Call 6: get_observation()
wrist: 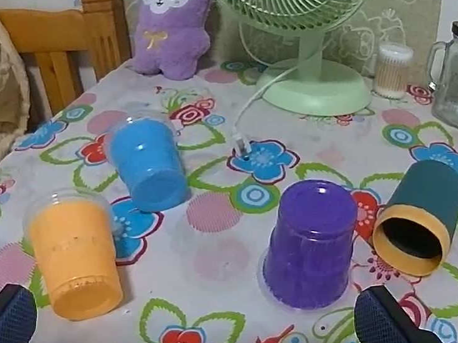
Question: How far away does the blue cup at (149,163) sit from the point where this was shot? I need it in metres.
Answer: About 0.342 m

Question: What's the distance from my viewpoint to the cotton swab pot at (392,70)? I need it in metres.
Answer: About 0.501 m

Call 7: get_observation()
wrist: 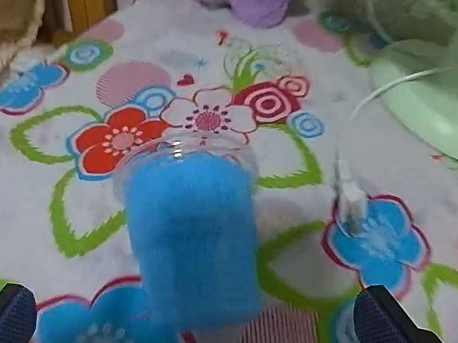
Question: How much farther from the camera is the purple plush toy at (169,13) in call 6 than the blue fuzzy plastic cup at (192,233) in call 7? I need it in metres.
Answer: 0.402 m

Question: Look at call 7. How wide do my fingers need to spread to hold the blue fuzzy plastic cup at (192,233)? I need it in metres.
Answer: About 0.058 m

